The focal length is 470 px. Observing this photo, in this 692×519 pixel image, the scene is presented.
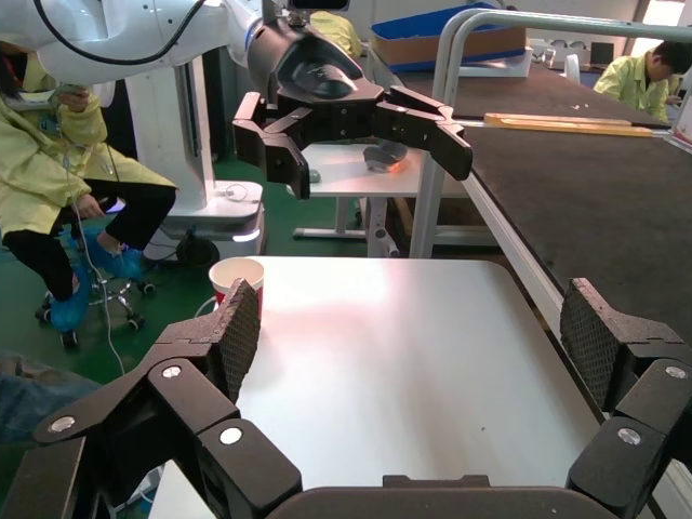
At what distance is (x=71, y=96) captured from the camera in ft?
5.146

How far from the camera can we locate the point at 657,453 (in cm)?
7.3

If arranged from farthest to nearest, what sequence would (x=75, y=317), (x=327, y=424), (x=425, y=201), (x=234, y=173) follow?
(x=234, y=173), (x=75, y=317), (x=425, y=201), (x=327, y=424)

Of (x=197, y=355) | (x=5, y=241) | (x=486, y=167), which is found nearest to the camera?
(x=197, y=355)

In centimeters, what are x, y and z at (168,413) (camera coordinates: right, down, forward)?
(-3.6, 3.1, 9.7)

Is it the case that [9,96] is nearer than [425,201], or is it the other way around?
[425,201]

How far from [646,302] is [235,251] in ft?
6.723

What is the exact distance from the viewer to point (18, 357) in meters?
1.405

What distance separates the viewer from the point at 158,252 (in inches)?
92.21

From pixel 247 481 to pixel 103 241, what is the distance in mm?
2038

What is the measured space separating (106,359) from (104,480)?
1981 millimetres

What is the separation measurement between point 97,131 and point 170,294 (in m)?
0.791

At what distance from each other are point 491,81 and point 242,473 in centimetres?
172.1

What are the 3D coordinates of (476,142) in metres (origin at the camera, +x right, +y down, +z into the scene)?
(0.277, -0.249, 0.985)

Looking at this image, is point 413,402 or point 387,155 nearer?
point 413,402

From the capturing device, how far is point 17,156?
1.546m

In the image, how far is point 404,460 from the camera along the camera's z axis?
1.891 feet

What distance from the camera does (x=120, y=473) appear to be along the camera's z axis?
9.6 cm

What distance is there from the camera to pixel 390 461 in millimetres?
577

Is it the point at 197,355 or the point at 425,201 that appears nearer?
the point at 197,355

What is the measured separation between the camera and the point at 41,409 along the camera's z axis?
131.1cm

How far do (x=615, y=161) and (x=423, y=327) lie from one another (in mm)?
541

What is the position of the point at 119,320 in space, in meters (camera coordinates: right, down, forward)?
(-0.960, 0.260, 2.063)
